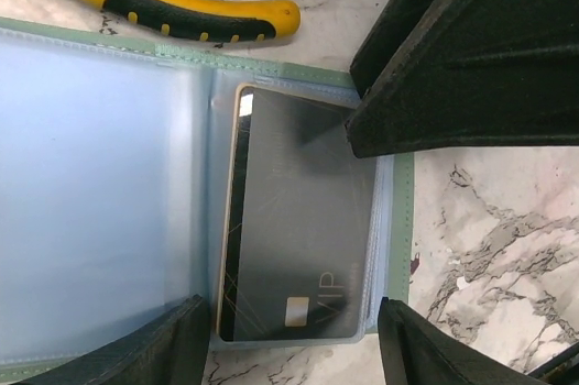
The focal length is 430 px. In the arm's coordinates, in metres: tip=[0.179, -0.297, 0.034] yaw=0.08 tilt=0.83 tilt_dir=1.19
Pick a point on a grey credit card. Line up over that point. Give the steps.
Grey credit card: pixel (301, 200)
Going straight down, the gripper lands at: (283, 303)
Gap right in the image ≈ 0.006 m
Gap up in the image ≈ 0.038 m
Image right, in the arm's axes = (cos(yaw), sin(yaw)) = (cos(0.08), sin(0.08)) = (0.997, 0.080)
Image up, in the arm's axes = (-sin(yaw), cos(yaw)) = (-0.080, 0.997)
Move = gap right * image right + gap up * image up = 0.006 * (0.997, 0.080) + 0.038 * (-0.080, 0.997) = (0.003, 0.038) m
Goal = tip + move = (0.179, -0.297) + (0.003, 0.038) = (0.182, -0.259) m
Length of the move = sqrt(0.003^2 + 0.038^2) = 0.038 m
Lined up to begin with (within 0.02 m)? 0.038 >= 0.02, so no
